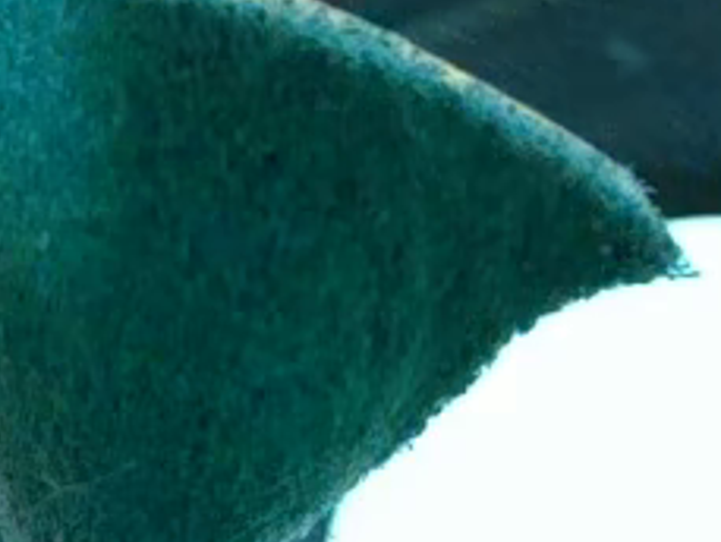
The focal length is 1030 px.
Input: Figure out the depth difference between the plate located at (681, 530) and the closer green sponge located at (177, 307)
(in cm) Tell me briefly.
Output: 23.1 cm behind.
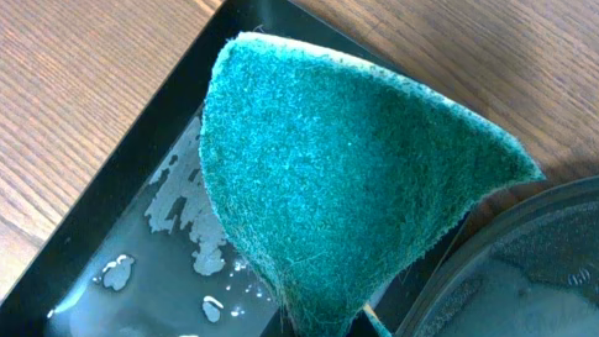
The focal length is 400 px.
Input: Figure out the depth difference between pixel (15, 205) and the closer green sponge located at (341, 193)
(in cm) Tell me briefly.
Output: 20.6 cm behind.
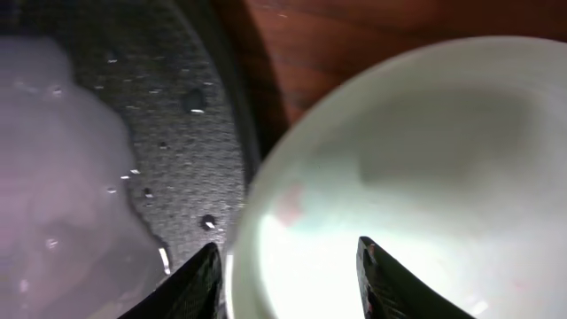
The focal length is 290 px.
Input: Figure out the depth difference between pixel (18, 238) and the closer pixel (346, 285)
(in cm) Tell me briefly.
Output: 2.6 cm behind.
